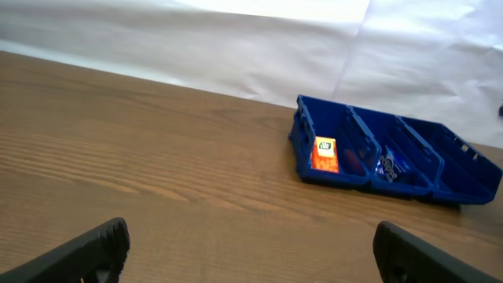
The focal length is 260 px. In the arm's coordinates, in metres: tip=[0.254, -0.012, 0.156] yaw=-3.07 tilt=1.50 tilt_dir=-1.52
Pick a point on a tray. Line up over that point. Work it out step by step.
Tray: at (330, 177)
Spot straight below the gripper: below the image
Error right in the image ≈ 0.140 m
Error up in the image ≈ 0.237 m
Image right, in the arm's axes = (cos(yaw), sin(yaw)) = (cos(-3.07), sin(-3.07)) = (-0.997, -0.072)
Image up, in the arm's axes = (-sin(yaw), cos(yaw)) = (0.072, -0.997)
Move = error right × image right + error up × image up = 0.140 × (-0.997, -0.072) + 0.237 × (0.072, -0.997) = (-0.123, -0.246) m
Goal = tip + move = (0.254, -0.012) + (-0.123, -0.246) = (0.131, -0.258) m
Length of the move = √((-0.123)² + (-0.246)²) = 0.275 m
Lined up before the move (within 0.02 m)? 0.275 ≥ 0.02, so no
